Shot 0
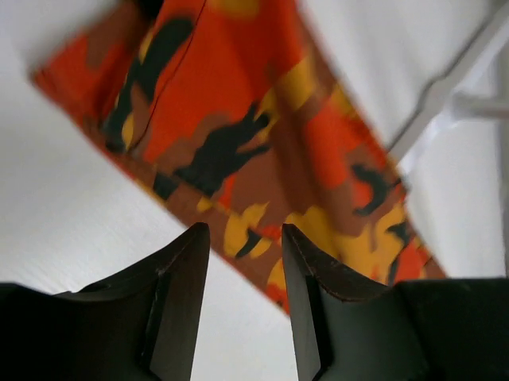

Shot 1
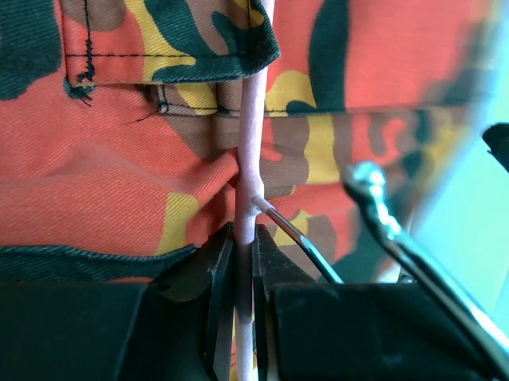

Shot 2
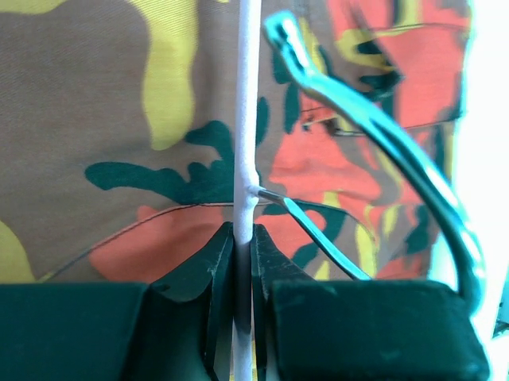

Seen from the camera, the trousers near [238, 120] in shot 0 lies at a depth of 241 mm.
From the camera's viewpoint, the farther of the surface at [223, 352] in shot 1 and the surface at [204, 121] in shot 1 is the surface at [204, 121] in shot 1.
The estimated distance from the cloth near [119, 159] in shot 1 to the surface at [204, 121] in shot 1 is 38 mm.
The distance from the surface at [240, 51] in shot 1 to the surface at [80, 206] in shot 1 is 80 mm.
